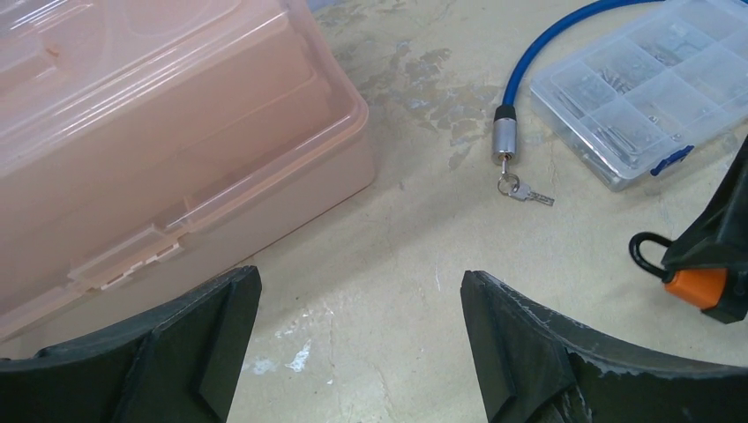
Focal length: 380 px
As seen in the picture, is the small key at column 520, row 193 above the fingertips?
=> Yes
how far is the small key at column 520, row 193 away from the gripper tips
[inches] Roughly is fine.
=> ~10 inches
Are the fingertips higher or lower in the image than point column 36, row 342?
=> Higher
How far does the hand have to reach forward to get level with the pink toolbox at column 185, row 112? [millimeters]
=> ~120 millimeters
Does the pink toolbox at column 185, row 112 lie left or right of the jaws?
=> Left
